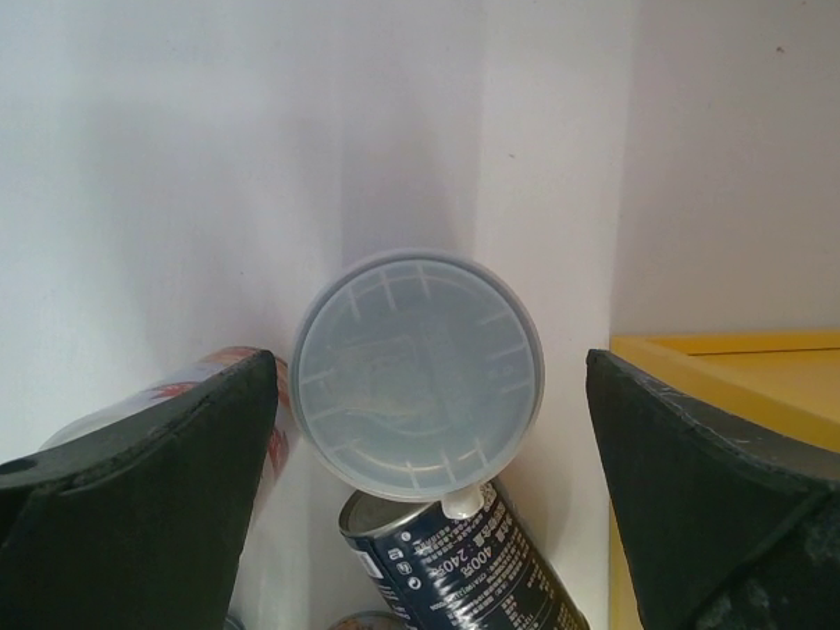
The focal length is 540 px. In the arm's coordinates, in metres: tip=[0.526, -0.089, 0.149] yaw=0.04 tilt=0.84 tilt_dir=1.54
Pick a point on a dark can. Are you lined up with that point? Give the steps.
Dark can: at (476, 573)
Spot straight below the gripper: (430, 364)
Error right in the image ≈ 0.022 m
Error up in the image ≈ -0.096 m
Image right, in the arm's axes = (cos(yaw), sin(yaw)) = (cos(0.04), sin(0.04)) = (0.999, 0.040)
Image up, in the arm's axes = (-sin(yaw), cos(yaw)) = (-0.040, 0.999)
Move = error right × image right + error up × image up = 0.022 × (0.999, 0.040) + (-0.096) × (-0.040, 0.999) = (0.026, -0.095) m
Goal = tip + move = (0.526, -0.089) + (0.026, -0.095) = (0.552, -0.184) m
Distance to move = √(0.026² + (-0.095)²) = 0.098 m
Lined up (within 0.02 m)? 0.098 ≥ 0.02, so no
